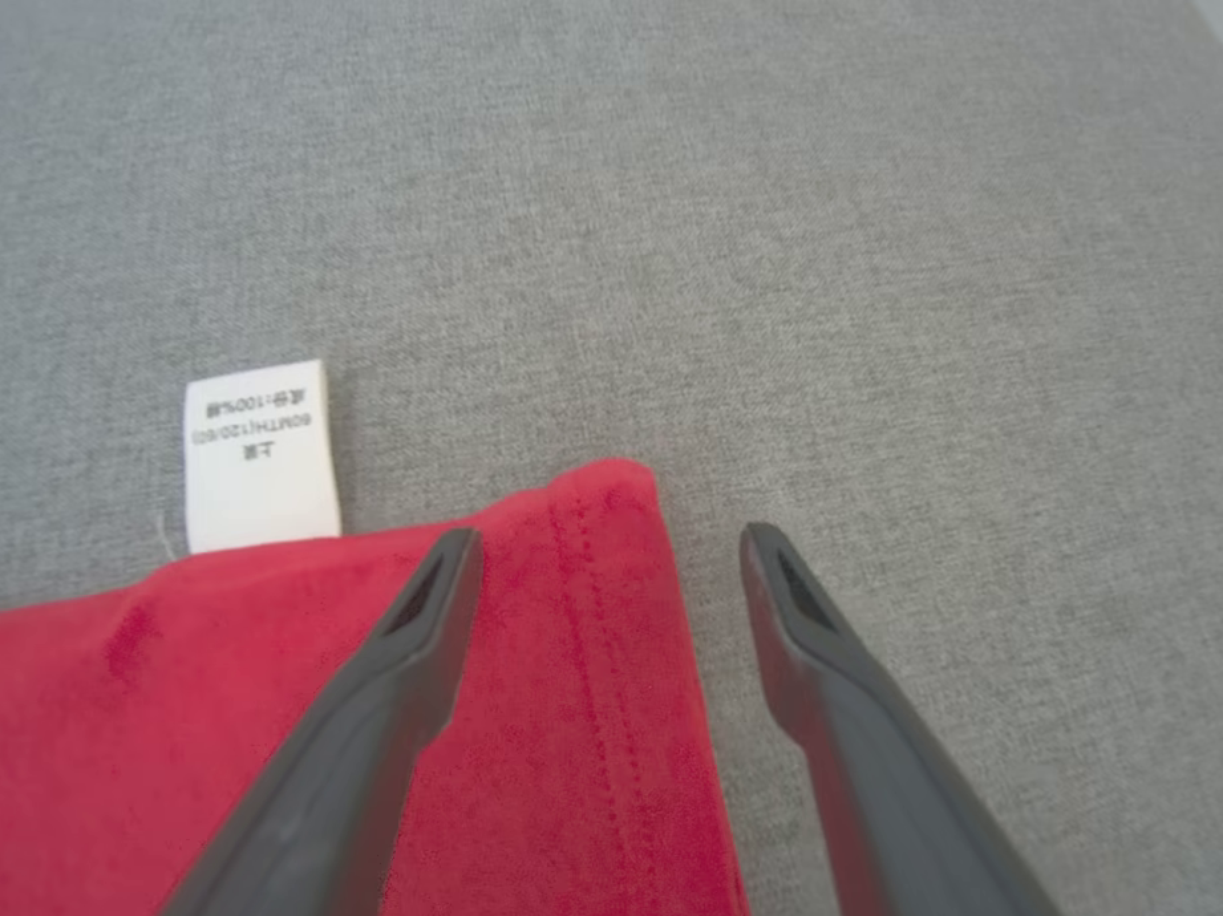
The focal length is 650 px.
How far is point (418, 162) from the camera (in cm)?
13.4
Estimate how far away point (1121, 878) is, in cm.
10.3
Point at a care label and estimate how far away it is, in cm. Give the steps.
Pixel: (256, 436)
Edges: (184, 464), (328, 448)
Apparent size = √((328 − 184)² + (464 − 448)²) = 145 px
Physical size ≈ 2.6 cm
Distance = focal length × physical size / apparent size = 650 × 2.6 / 145 = 11.7 cm
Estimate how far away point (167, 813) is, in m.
0.097
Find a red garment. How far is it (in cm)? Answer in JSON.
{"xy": [27, 748], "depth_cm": 9.8}
